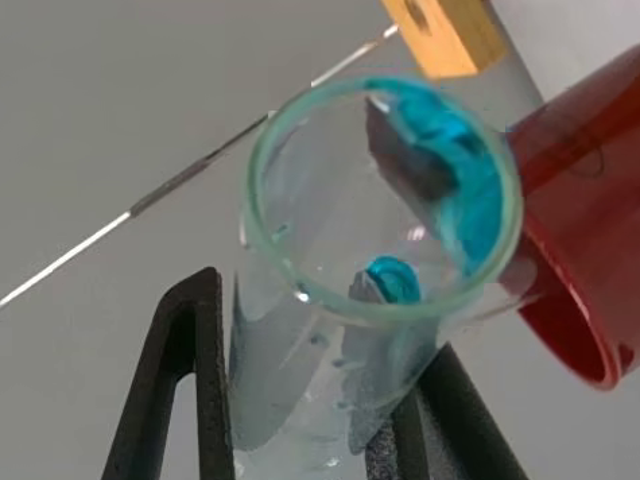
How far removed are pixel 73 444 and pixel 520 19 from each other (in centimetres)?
30.2

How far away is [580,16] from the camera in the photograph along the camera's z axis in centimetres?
36.5

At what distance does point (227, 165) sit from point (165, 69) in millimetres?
54

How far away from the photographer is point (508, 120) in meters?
0.46

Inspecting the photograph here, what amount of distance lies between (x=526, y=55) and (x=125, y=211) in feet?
0.67

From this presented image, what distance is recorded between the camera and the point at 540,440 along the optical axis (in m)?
0.49

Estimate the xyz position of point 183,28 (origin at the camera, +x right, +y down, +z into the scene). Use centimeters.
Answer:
(-6.5, -9.8, 41.4)

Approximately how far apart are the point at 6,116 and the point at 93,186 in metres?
0.05

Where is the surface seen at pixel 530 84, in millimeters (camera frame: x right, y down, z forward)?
(102, -75, 455)

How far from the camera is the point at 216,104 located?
0.42 meters

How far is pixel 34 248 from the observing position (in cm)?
41.9

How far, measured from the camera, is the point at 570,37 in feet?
1.25

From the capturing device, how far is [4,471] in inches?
17.20

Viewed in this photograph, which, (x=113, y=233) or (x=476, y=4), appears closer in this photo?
(x=476, y=4)

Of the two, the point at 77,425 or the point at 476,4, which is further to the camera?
the point at 77,425

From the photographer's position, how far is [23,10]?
398mm
